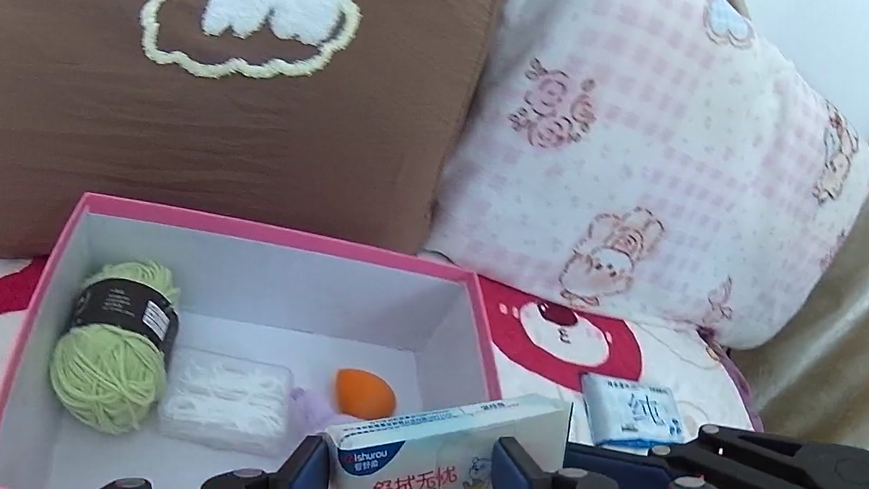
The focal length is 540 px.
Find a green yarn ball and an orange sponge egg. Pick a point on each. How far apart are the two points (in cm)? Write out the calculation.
Green yarn ball: pixel (115, 347), depth ≈ 28.6 cm
Orange sponge egg: pixel (365, 392), depth ≈ 38.7 cm
Difference in the image plane ≈ 14.7 cm
Depth difference = 38.7 − 28.6 = 10.1 cm
Distance = √(difference in the image plane² + depth difference²) = √(14.7² + 10.1²) = 17.8 cm
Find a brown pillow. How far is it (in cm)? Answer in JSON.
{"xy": [115, 58], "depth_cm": 29.8}
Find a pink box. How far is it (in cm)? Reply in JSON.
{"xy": [21, 340], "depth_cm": 23.2}
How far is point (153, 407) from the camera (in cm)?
34.1
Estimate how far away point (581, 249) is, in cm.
53.4
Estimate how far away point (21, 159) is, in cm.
30.2
